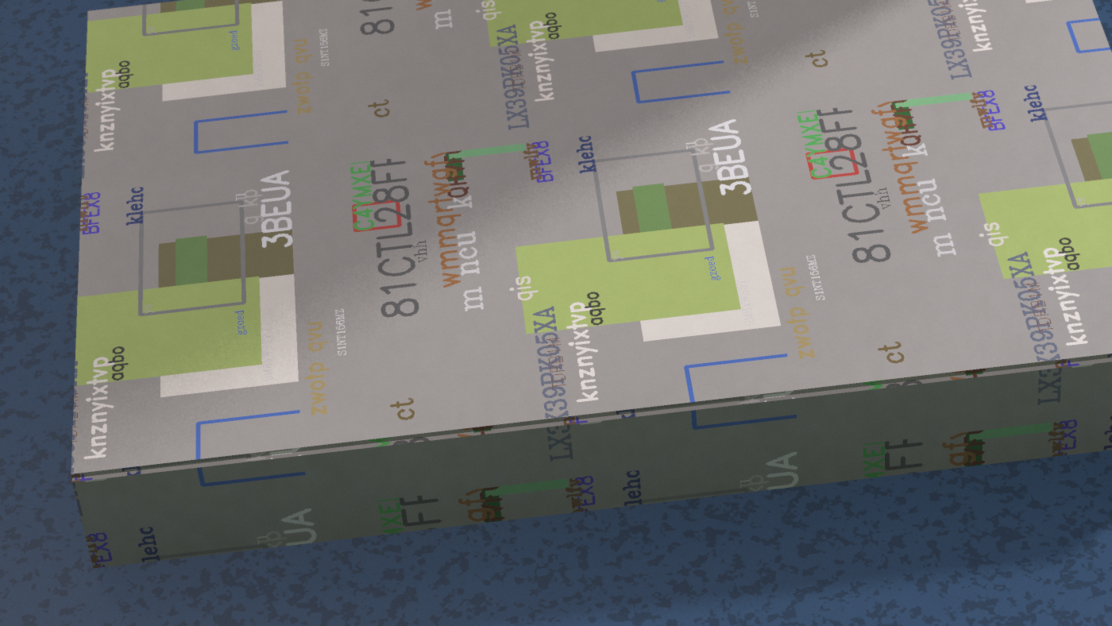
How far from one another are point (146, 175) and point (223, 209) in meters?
0.019

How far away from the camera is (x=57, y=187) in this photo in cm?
63.4

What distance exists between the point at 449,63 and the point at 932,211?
105 mm

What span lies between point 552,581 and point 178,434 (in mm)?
70

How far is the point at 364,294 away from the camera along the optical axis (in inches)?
22.39

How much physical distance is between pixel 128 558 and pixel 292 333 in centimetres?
4.9

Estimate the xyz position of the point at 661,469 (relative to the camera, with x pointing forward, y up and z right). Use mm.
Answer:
(550, -27, 18)

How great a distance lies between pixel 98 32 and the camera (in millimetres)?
635

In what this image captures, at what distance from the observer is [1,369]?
1.950 feet

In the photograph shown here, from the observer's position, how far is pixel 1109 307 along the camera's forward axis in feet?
1.809

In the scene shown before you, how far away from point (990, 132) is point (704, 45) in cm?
6.2

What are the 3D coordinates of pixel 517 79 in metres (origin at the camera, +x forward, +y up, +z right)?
(0.613, 0.045, -0.008)

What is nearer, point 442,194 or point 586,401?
point 586,401

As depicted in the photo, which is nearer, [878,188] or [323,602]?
[323,602]

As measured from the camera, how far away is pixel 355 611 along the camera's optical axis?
1.775 feet

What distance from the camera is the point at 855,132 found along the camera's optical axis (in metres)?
0.593

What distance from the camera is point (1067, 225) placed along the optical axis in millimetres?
569

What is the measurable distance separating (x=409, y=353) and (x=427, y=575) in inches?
1.57

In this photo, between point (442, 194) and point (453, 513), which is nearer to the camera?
point (453, 513)

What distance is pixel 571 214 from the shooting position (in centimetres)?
58.1

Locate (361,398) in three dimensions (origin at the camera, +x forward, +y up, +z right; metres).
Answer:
(0.548, -0.015, -0.034)
